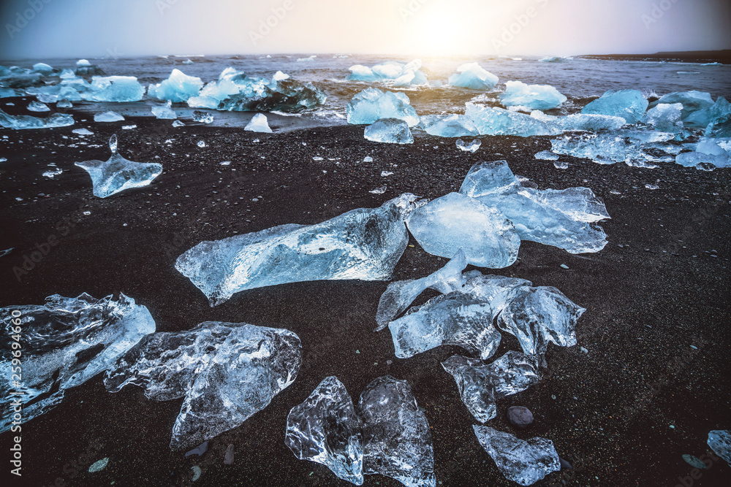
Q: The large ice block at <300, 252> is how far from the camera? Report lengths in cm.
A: Roughly 105 centimetres from the viewpoint.
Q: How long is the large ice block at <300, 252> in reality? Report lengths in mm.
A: It's 680 millimetres long.
